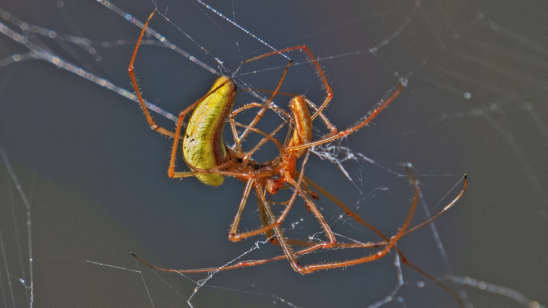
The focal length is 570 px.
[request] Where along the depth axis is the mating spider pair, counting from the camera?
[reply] It's roughly 4.7 cm from the lens.
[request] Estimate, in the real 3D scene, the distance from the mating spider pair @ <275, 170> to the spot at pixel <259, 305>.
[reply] About 2.0 cm apart.
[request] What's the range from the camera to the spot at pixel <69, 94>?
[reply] Roughly 5.1 cm.
